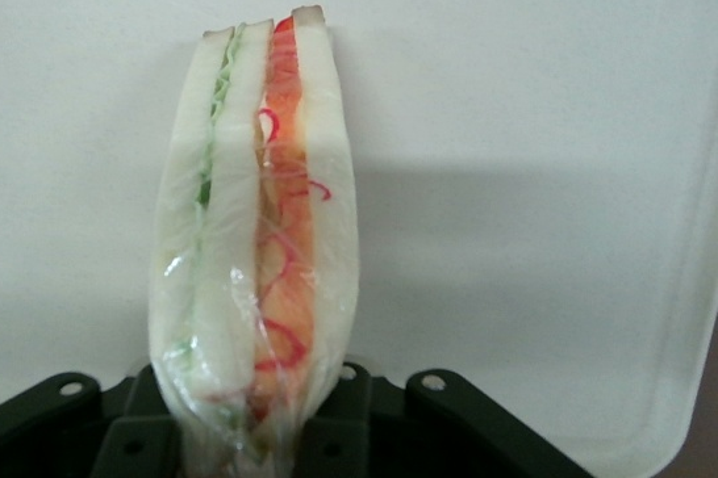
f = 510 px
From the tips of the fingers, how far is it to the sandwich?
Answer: roughly 6.3 centimetres
